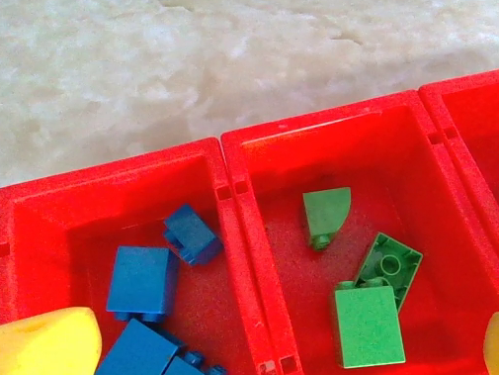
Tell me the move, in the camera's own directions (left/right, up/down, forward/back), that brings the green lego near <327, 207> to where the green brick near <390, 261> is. Right by 0.042 m, down by 0.036 m and forward by 0.006 m.
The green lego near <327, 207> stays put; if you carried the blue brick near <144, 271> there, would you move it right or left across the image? Right.
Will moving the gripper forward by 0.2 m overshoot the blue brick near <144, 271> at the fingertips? Yes.
